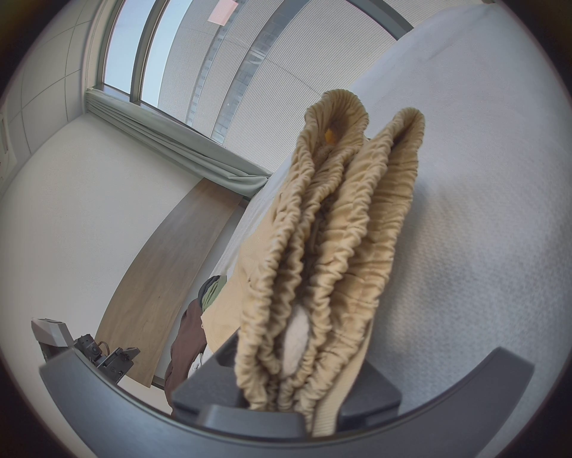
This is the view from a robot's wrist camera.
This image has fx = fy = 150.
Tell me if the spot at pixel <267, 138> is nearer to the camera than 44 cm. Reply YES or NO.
NO

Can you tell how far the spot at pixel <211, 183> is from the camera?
121.0 cm

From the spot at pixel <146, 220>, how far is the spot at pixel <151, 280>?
42.6 cm

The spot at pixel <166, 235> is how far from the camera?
85.8 cm

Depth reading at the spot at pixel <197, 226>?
100.0 cm

